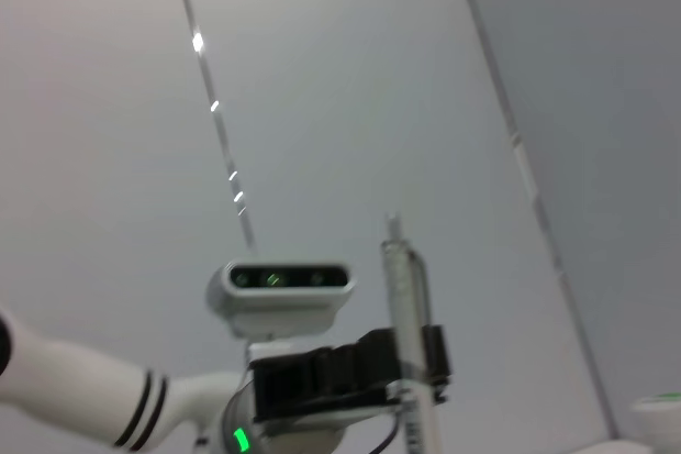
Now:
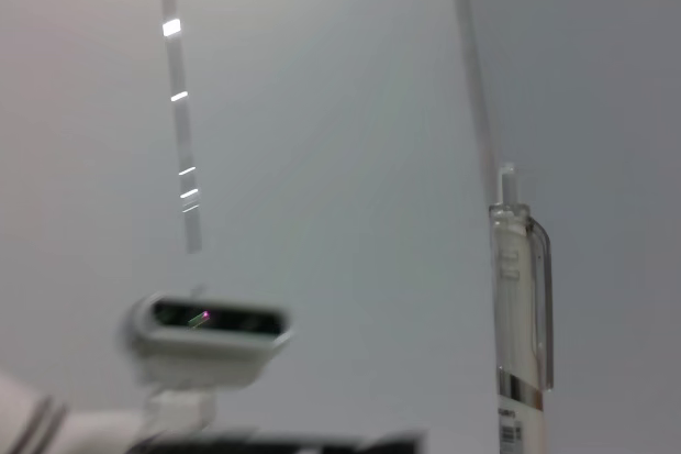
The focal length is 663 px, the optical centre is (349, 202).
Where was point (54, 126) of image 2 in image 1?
[106, 149]
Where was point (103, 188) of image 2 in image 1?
[158, 200]
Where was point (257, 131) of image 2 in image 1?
[292, 128]
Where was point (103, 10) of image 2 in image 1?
[135, 34]
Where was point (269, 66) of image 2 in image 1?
[294, 65]
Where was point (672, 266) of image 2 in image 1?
out of view
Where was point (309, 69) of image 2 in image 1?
[332, 63]
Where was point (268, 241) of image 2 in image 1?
[316, 230]
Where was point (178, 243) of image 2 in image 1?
[233, 242]
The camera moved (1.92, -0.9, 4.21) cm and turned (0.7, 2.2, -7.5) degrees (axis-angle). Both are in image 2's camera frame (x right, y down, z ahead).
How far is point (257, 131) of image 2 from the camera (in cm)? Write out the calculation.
Same point in image 1: (292, 128)
Lens distortion: small
Without the rotation = (292, 128) rotated by (-0.7, -2.2, 7.5) degrees = (276, 127)
Shift in x = 276 - 257 = 19 px
Pixels from centre = 276 - 349 = -73 px
Depth = (focal length · move right - pixels from centre · move ahead) / shift = (663 · 1.92 - (-73) · 4.21) / 19 = (1272.96 - (-307.33)) / 19 = 1580.29 / 19 = 83.2 cm
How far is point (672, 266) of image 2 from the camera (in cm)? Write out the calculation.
Same point in image 1: out of view, so can't triangulate
Depth ≈ 58.9 cm
